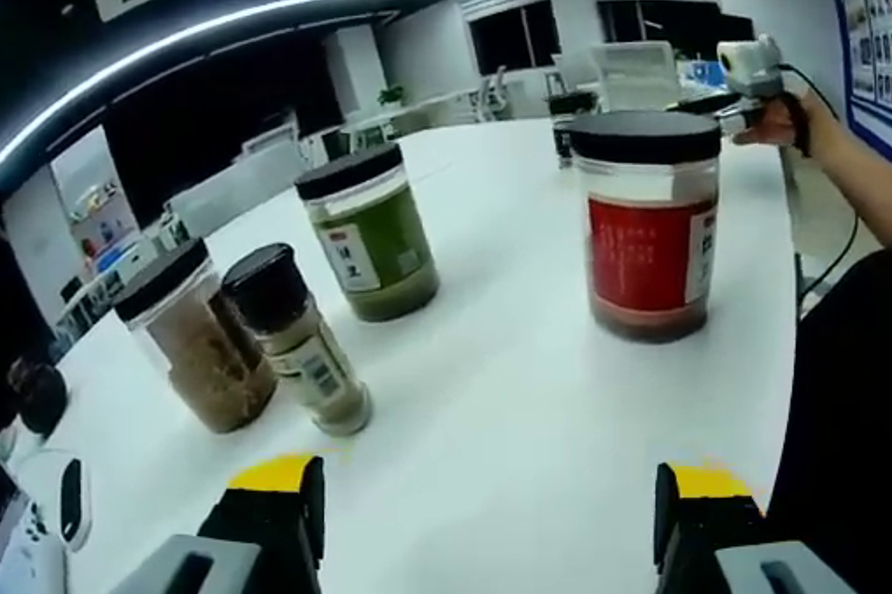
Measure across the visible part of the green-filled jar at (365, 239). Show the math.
Real span ~ 7.3 cm
Endpoints: (326, 255), (419, 218)
Apparent span = sqrt((419 - 326)**2 + (255 - 218)**2) = 100 px
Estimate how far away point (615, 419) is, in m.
0.17
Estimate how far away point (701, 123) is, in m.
0.15
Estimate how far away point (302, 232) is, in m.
0.54
